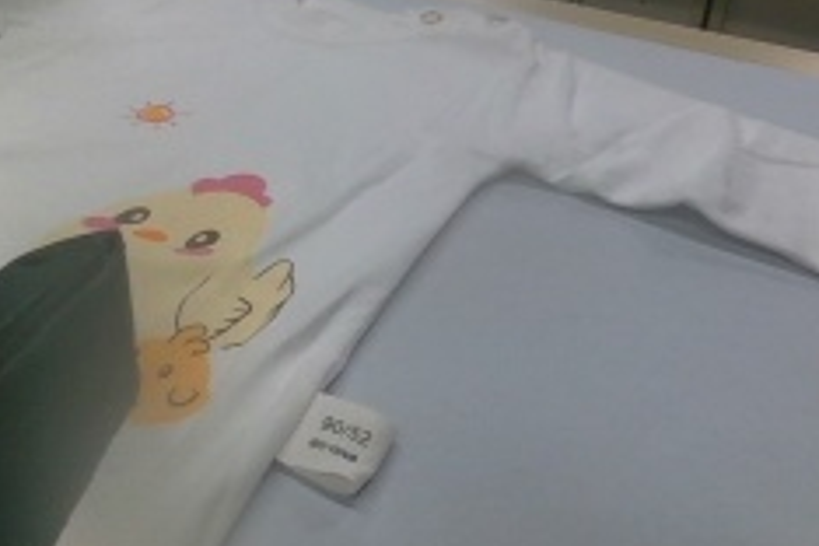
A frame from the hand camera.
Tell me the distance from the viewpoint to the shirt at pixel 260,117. 32.8 centimeters.
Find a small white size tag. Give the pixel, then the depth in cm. 337,449, 18.1 centimeters
